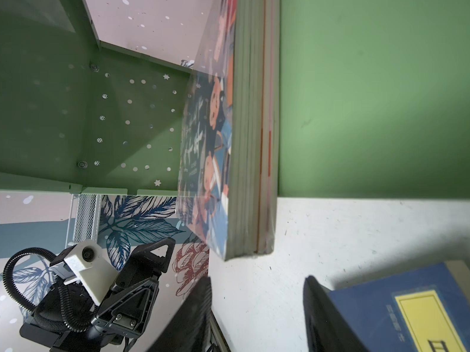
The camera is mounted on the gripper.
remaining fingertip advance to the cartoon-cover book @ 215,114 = 6.7 centimetres
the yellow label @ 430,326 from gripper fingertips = 11.9 centimetres
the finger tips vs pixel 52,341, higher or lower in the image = higher
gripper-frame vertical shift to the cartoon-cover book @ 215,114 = up 6.1 centimetres
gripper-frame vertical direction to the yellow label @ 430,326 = down
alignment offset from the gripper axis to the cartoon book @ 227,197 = left 1.3 centimetres, up 3.4 centimetres
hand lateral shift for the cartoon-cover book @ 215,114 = left 2.5 centimetres
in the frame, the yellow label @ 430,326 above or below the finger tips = below
